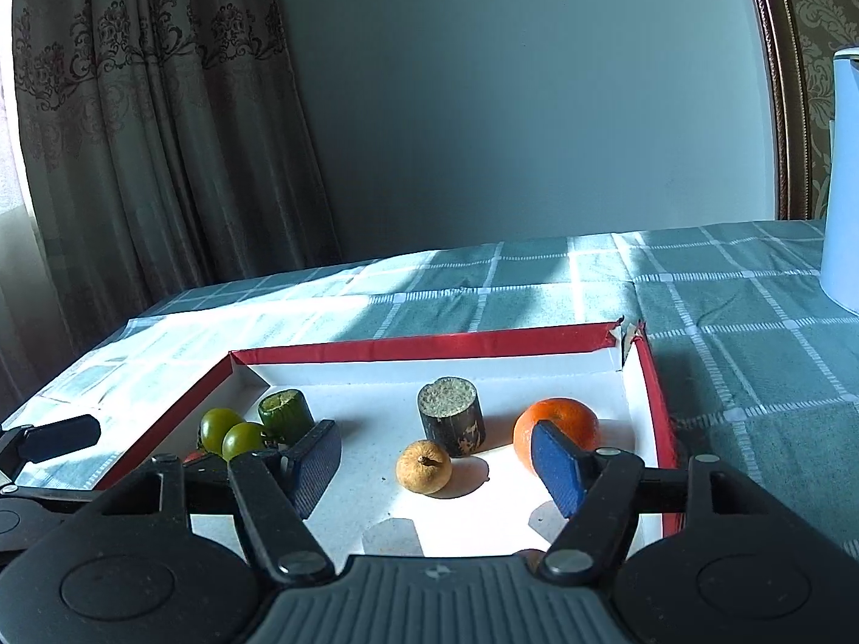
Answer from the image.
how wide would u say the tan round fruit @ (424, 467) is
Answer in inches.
around 1 inch
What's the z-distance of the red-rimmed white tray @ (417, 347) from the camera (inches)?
around 13 inches
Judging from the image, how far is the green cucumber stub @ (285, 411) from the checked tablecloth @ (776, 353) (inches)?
around 13 inches
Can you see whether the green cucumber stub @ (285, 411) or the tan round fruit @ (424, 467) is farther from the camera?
the green cucumber stub
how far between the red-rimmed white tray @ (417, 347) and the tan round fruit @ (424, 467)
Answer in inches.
around 5 inches
